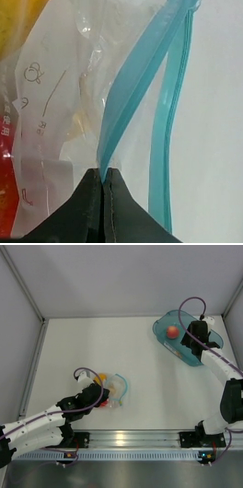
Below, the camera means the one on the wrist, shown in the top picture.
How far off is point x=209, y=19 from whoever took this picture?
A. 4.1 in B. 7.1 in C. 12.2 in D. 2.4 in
C
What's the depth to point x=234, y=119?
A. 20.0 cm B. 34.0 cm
B
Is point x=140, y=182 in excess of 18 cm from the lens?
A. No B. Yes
B
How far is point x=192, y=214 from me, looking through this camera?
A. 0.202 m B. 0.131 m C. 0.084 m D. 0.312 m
D
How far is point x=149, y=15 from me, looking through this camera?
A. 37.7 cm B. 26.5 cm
B
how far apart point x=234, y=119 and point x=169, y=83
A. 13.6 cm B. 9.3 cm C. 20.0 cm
B
